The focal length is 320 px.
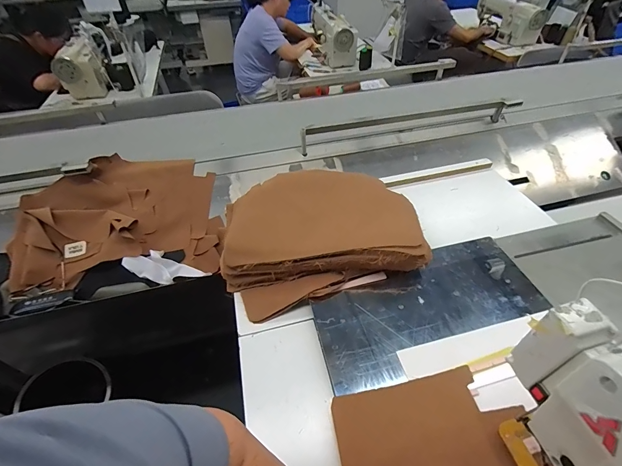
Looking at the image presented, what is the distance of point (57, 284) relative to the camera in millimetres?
855

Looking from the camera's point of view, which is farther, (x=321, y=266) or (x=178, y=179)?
(x=178, y=179)

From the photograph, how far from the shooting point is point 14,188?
91.0cm

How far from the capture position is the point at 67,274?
2.843 feet

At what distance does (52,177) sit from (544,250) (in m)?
1.312

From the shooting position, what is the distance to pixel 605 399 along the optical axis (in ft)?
0.925

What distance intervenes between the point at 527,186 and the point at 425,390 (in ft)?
3.211

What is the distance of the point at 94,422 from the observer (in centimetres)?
19.7

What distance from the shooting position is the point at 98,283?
33.14 inches

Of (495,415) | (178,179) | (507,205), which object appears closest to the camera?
(495,415)

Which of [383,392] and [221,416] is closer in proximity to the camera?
[221,416]

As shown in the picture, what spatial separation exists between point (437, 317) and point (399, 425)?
20.7 centimetres

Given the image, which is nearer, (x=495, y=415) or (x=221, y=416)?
(x=221, y=416)

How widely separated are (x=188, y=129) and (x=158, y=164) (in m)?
0.254

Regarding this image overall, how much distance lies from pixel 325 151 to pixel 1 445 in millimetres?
1063

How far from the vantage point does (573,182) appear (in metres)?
1.169

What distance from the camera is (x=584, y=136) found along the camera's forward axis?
1.192 metres

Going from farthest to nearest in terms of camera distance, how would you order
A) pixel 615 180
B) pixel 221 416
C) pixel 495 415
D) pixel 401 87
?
pixel 401 87
pixel 615 180
pixel 495 415
pixel 221 416

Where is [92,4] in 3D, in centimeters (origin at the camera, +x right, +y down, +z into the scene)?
(-82.7, -86.6, 122.6)

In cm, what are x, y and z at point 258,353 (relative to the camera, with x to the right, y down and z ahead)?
(-9.6, 22.3, 57.9)

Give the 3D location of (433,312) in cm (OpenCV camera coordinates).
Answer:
(23.6, 15.4, 60.2)

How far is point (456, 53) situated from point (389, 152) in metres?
1.193

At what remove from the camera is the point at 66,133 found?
119.7 cm
